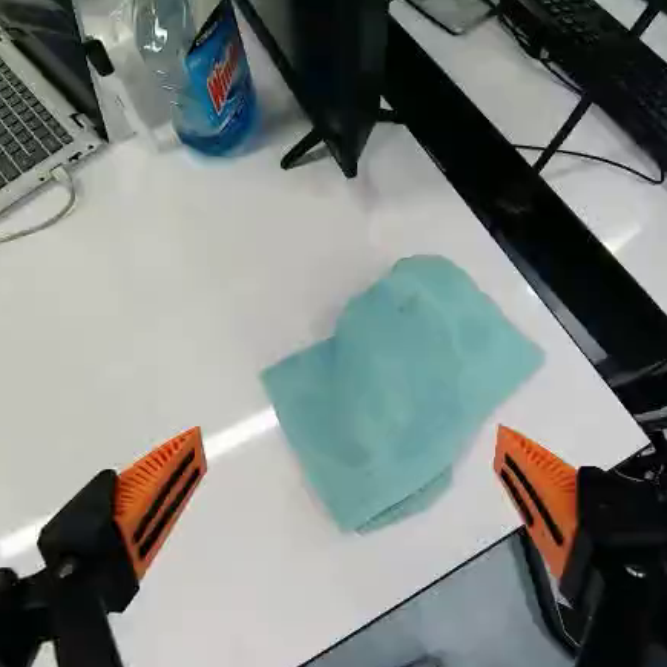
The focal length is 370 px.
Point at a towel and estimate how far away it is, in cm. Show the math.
Location: (402, 382)
Edge pixels: (304, 471), (501, 310)
Size in the image = √((501 - 304)² + (471 - 310)²) = 254 px
True size ≈ 23.0 cm
Distance from the camera = focal length × true size / size in the image = 370 × 23.0 / 254 = 33.5 cm
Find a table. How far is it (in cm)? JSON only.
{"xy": [117, 331], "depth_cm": 35.3}
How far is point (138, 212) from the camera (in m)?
0.397
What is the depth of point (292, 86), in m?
0.388
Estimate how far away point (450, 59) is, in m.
0.458
